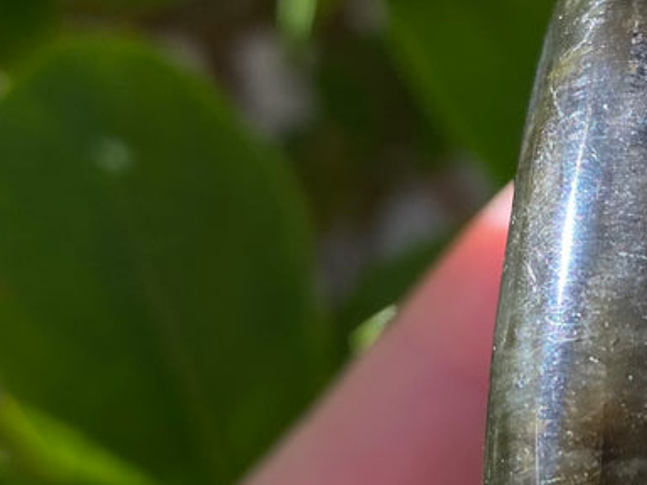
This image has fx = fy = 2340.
Query: Camera distance of the glossy green leaf at (140,263) in cm? Leave out the unit.
Result: 24.9
